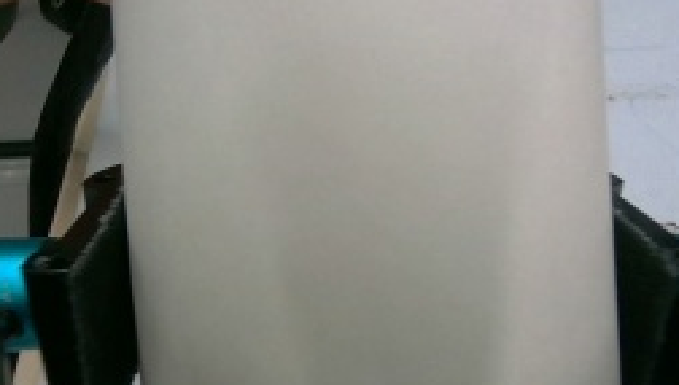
the point at (192, 114) depth value: 6.9 cm
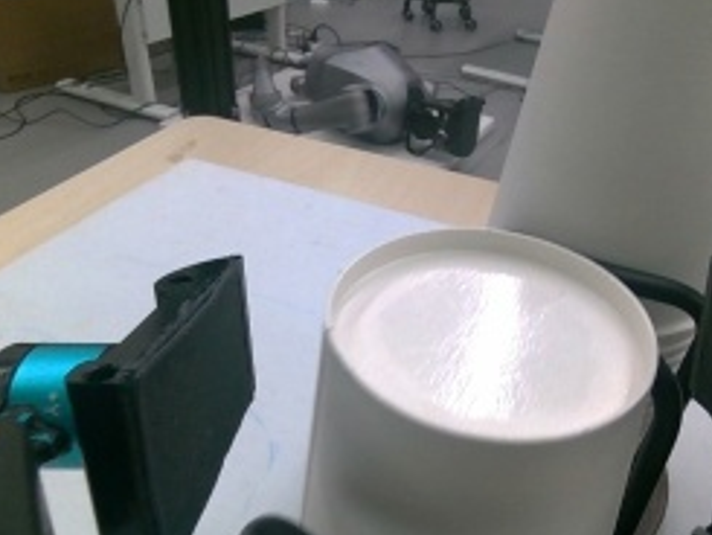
the point at (361, 158) depth value: 54.2 cm
